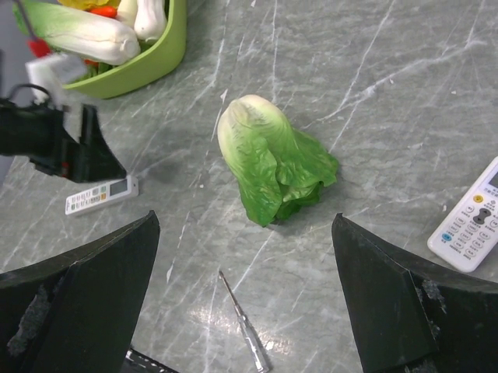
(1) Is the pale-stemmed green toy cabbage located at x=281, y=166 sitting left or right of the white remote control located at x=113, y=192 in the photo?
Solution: right
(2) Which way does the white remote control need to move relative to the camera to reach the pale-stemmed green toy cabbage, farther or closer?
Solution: closer
